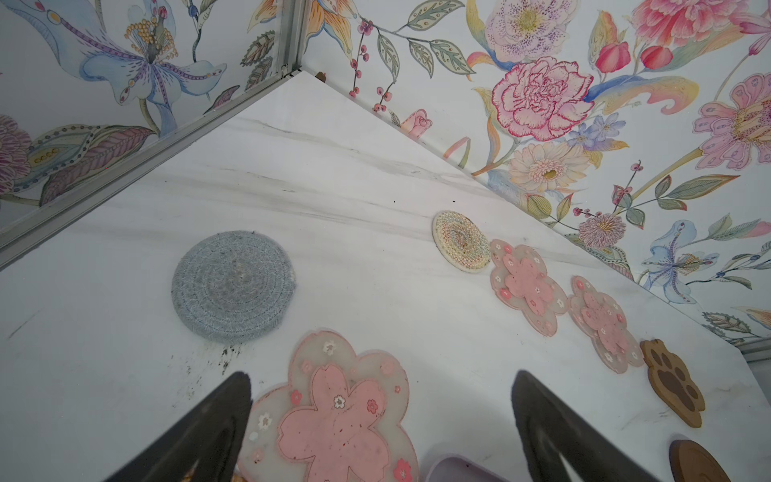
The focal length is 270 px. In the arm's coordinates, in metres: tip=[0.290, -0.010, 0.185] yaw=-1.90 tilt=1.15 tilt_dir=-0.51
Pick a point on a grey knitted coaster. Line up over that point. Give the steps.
Grey knitted coaster: pixel (233, 285)
Spot straight below the gripper: (298, 429)
Gap right in the picture ≈ -0.080 m
Gap up in the picture ≈ 0.107 m
Picture right, in the arm's axes = (cos(yaw), sin(yaw)) = (cos(-1.90), sin(-1.90)) = (-0.323, -0.946)
Picture up, in the arm's axes = (-sin(yaw), cos(yaw)) = (0.946, -0.323)
Move = gap right · picture right + gap up · picture up = -0.080 · (-0.323, -0.946) + 0.107 · (0.946, -0.323) = (0.127, 0.041) m
Target = tip + move = (0.290, -0.010) + (0.127, 0.041) = (0.417, 0.031) m
Length of the move = √(0.127² + 0.041²) = 0.133 m
Lined up already (within 0.02 m)? 0.133 ≥ 0.02, so no
